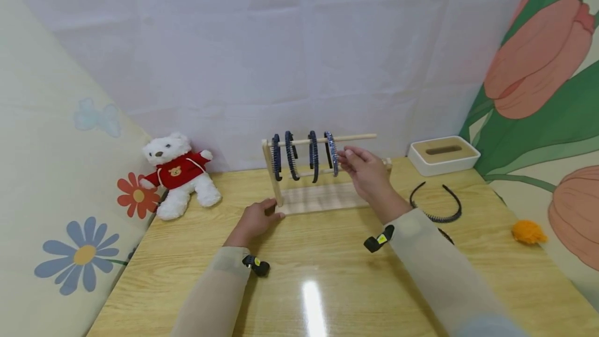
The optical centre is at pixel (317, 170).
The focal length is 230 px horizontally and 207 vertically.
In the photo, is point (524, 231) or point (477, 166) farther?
point (477, 166)

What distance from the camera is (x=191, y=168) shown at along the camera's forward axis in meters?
0.692

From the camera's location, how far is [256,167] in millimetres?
774

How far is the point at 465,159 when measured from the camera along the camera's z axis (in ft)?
2.317

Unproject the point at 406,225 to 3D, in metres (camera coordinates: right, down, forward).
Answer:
(0.164, 0.113, 0.419)

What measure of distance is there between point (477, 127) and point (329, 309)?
694mm

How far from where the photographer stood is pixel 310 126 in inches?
26.66

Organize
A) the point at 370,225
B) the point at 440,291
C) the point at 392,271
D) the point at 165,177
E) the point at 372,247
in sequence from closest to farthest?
the point at 440,291
the point at 372,247
the point at 392,271
the point at 370,225
the point at 165,177

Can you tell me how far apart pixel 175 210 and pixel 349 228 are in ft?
1.606

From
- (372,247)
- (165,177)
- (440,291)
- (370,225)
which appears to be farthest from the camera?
(165,177)

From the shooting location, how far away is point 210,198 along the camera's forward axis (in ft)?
2.187

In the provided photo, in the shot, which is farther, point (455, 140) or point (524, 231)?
point (455, 140)

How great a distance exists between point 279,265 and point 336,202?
0.241m

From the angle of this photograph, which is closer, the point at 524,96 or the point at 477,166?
the point at 524,96

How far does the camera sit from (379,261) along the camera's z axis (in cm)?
54.2

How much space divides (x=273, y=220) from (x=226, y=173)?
1.030 ft

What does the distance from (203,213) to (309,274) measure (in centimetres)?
36.6

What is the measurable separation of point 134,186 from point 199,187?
0.541 ft

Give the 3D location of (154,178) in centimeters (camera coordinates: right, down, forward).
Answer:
(-48.6, 3.3, 68.0)

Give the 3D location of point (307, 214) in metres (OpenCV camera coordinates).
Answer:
(-0.026, 0.140, 0.643)

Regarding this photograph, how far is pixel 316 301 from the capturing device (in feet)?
1.581

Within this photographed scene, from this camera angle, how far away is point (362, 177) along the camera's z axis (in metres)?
0.480

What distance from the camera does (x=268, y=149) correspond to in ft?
1.685
